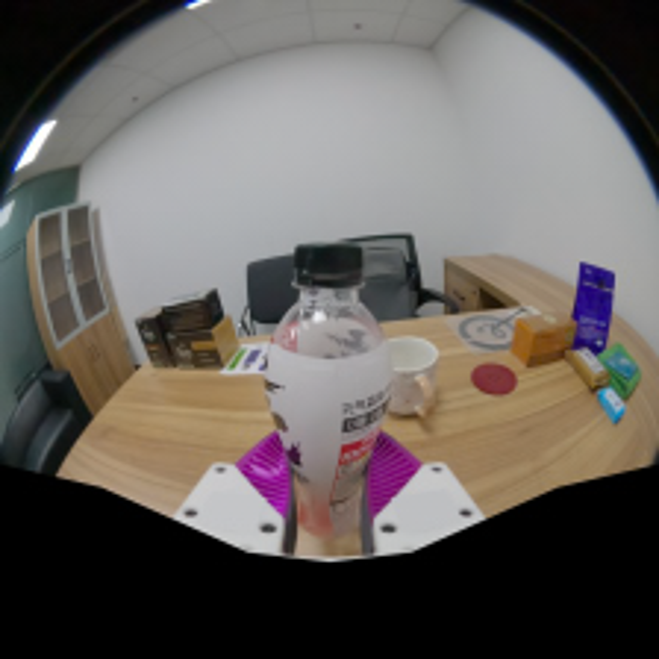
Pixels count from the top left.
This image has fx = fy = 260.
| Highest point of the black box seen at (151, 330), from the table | 149 mm. |
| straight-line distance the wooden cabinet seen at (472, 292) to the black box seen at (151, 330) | 1168 mm. |
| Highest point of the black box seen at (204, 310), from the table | 166 mm. |
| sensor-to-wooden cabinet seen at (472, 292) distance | 988 mm. |
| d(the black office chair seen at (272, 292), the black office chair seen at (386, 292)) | 683 mm. |
